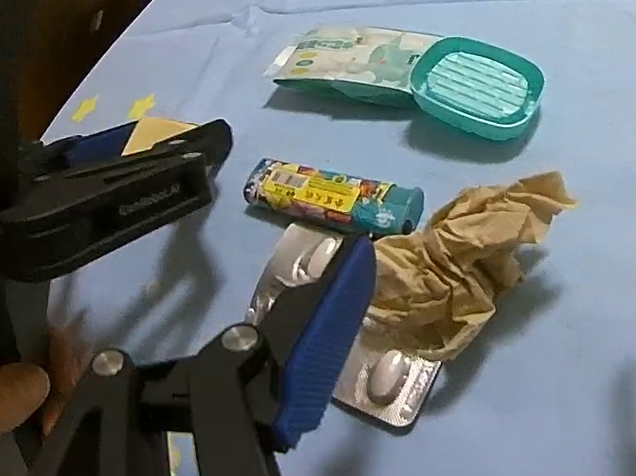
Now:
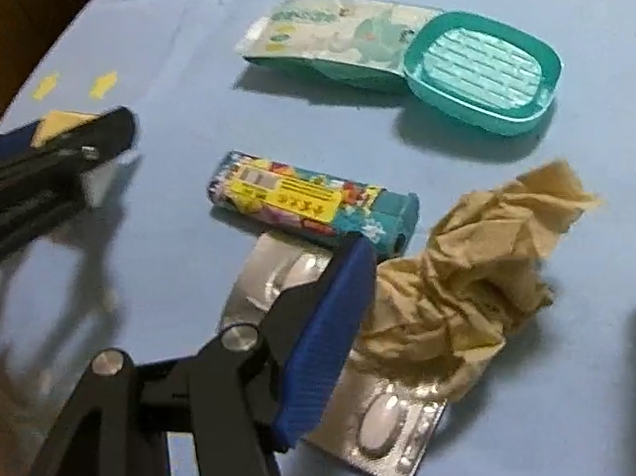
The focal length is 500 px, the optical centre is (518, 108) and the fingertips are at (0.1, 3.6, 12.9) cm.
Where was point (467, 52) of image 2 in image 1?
[465, 71]
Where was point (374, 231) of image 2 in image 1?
[386, 217]
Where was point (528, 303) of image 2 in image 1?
[510, 278]
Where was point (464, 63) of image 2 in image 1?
[462, 80]
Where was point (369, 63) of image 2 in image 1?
[382, 83]
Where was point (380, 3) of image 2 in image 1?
[390, 32]
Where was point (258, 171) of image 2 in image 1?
[288, 173]
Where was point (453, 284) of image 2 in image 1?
[460, 261]
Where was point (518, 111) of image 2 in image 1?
[507, 119]
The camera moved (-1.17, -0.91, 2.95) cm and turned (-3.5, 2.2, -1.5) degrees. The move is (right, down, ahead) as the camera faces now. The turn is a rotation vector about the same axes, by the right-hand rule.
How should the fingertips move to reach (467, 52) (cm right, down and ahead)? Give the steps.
Match in image 1: (465, 71)
Lens distortion: small
Without the rotation = (465, 71) rotated by (3.5, -2.2, 1.5) degrees = (446, 38)
Disparity in x = 446 - 467 = -21 px
Pixels from centre = 446 - 518 = -72 px
Depth = (focal length × move right - pixels from centre × move ahead) / disparity = (500 × (-1.17) - (-72) × 2.95) / (-21) = (-585 - (-212.4)) / (-21) = -372.6 / (-21) = 17.7 cm
Right of the camera = (x - centre x) × depth / focal length = (467 - 518) × 17.7 / 500 = -1.8 cm
Down from the camera = (y - centre y) × depth / focal length = (52 - 108) × 17.7 / 500 = -2.0 cm
From the fingertips = (right, down, depth) - fingertips = (-1.8, -2.0, 17.7) - (0.1, 3.6, 12.9) = (-1.9, -5.6, 4.8) cm
Between the fingers? no
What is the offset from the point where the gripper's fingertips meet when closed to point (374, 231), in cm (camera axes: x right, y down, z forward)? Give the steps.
Match in image 1: (386, 217)
Lens distortion: small
Without the rotation = (386, 217) rotated by (3.5, -2.2, 1.5) degrees = (364, 183)
Disparity in y = 183 - 231 = -48 px
Pixels from centre = 183 - 108 = 75 px
Depth = (focal length × move down - pixels from centre × move ahead) / disparity = (500 × (-0.91) - 75 × 2.95) / (-48) = (-455 - 221.25) / (-48) = -676.25 / (-48) = 14.1 cm
Right of the camera ≈ -4.3 cm
Down from the camera ≈ 3.6 cm
From the fingertips = (right, down, depth) - fingertips = (-4.3, 3.6, 14.1) - (0.1, 3.6, 12.9) = (-4.4, 0.0, 1.2) cm
Between the fingers? maybe
